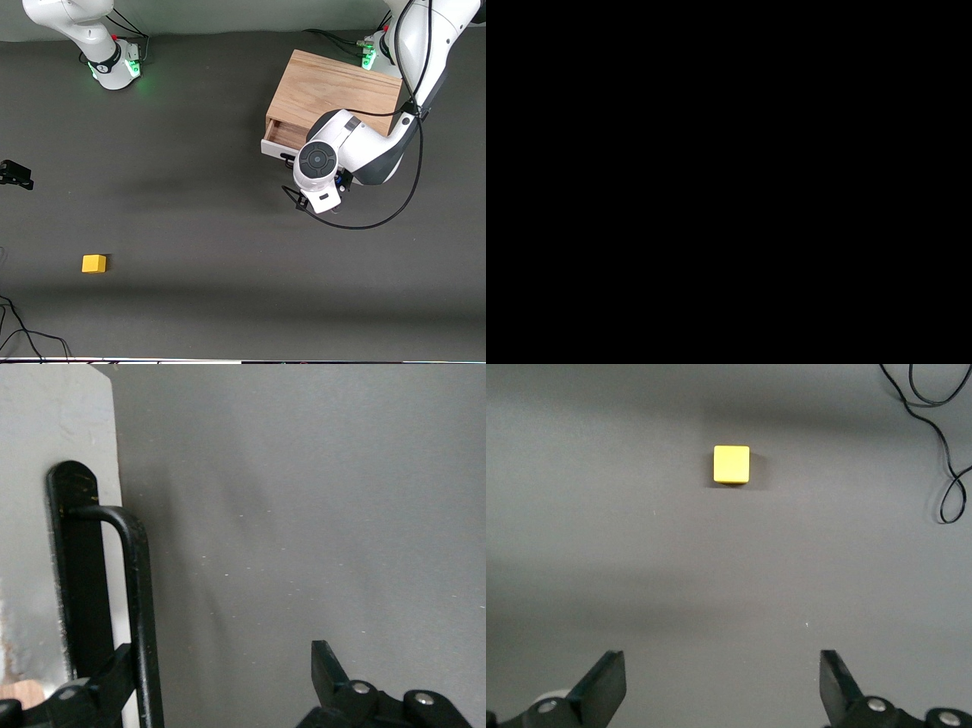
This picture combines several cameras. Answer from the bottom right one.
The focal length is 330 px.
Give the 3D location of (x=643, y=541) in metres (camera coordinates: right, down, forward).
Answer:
(-0.138, -0.008, 0.539)

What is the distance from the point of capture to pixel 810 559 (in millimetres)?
534

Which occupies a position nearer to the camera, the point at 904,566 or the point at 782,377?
the point at 782,377

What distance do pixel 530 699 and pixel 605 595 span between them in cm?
23.4

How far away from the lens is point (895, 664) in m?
0.552

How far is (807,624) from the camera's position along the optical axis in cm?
54.8

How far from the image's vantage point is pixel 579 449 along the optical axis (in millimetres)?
523

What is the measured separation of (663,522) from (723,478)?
0.126 m

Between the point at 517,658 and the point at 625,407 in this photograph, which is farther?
the point at 517,658

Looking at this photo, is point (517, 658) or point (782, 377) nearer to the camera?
point (782, 377)

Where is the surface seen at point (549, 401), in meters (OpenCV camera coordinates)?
(-0.277, -0.223, 0.514)

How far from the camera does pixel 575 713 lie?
0.114m

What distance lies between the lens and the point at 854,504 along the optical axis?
519mm

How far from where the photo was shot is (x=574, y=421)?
1.697 ft

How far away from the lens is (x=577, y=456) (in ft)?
1.720

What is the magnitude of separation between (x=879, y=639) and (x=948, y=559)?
0.558 ft

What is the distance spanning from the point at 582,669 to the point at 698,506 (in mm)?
346

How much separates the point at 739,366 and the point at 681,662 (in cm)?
48.3

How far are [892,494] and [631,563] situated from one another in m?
0.431

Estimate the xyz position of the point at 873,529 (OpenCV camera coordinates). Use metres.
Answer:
(0.231, -0.027, 0.524)

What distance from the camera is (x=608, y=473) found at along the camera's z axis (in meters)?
0.526
